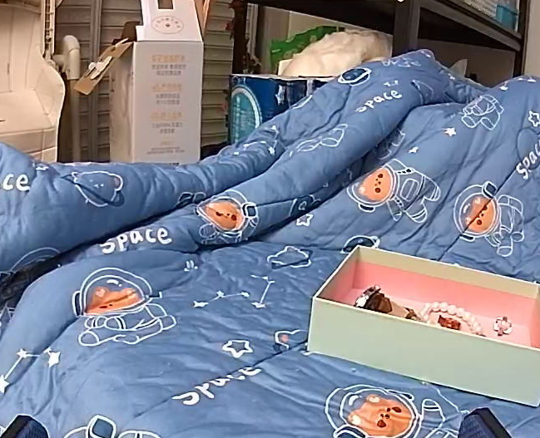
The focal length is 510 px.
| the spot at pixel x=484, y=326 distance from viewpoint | 18.1 inches. |
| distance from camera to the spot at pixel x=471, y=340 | 13.7 inches. |
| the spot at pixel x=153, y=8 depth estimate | 30.2 inches. |
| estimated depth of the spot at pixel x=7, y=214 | 16.3 inches. |
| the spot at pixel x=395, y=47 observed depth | 36.9 inches. |
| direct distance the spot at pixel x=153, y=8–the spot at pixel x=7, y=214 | 19.3 inches. |
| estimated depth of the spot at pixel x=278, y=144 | 28.7 inches. |
